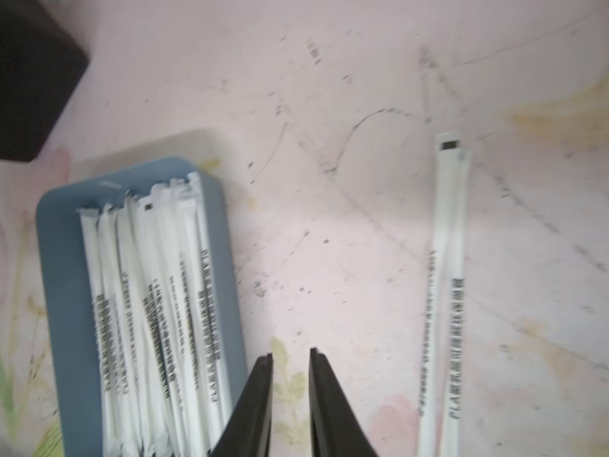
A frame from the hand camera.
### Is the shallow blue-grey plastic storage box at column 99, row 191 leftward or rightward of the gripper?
Easy: left.

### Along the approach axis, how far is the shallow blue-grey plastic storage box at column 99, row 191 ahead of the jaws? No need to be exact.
0.18 meters from the fingertips.

